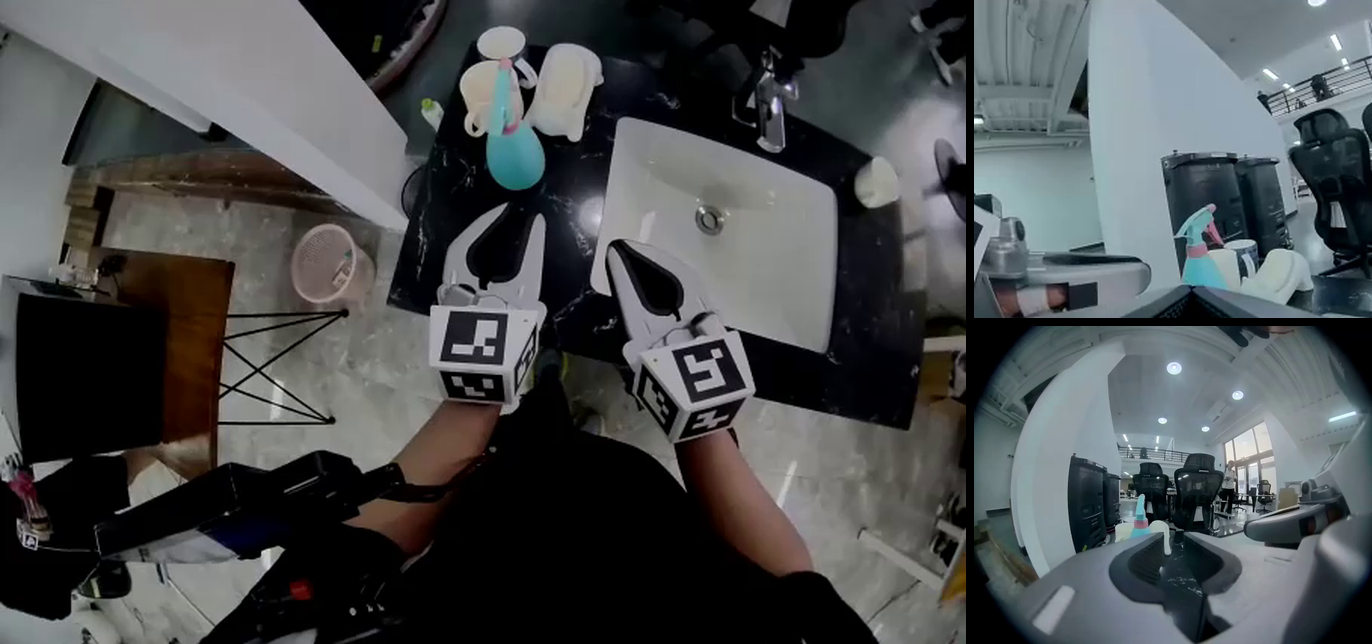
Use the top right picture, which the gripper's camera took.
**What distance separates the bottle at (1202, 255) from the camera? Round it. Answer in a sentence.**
It's roughly 0.3 metres from the lens.

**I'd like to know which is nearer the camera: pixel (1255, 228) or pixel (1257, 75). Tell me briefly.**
Should be pixel (1255, 228).

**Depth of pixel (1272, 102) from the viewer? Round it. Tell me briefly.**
Around 6.2 metres.

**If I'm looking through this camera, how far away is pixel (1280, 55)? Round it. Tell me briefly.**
5.5 metres from the camera.

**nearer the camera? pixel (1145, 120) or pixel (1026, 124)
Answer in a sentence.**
Pixel (1145, 120) is the nearer one.

